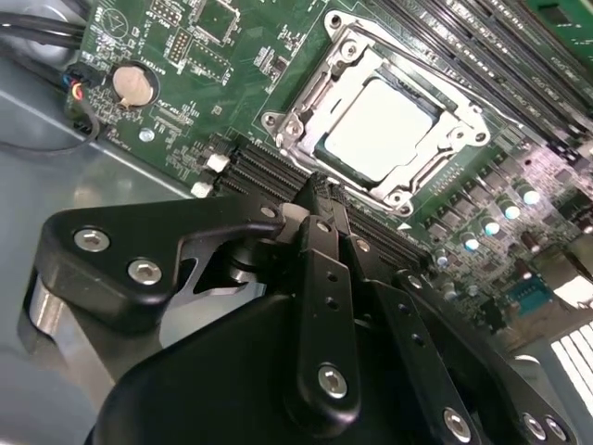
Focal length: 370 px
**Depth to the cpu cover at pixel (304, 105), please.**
About 18.0 centimetres.

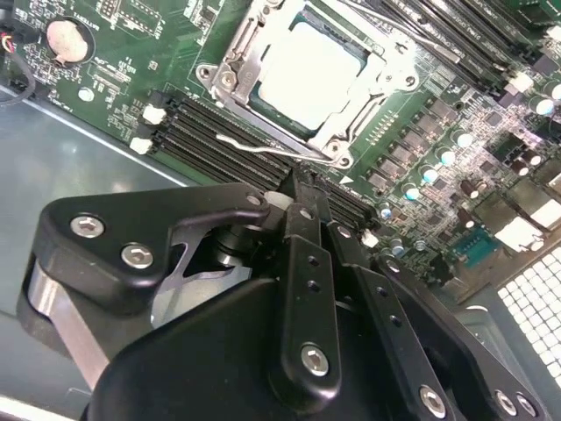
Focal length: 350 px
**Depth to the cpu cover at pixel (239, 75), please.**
About 17.9 centimetres.

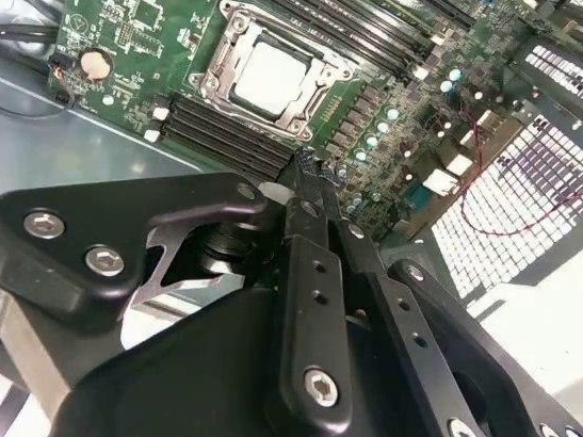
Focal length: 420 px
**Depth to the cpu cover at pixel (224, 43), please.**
About 27.9 centimetres.

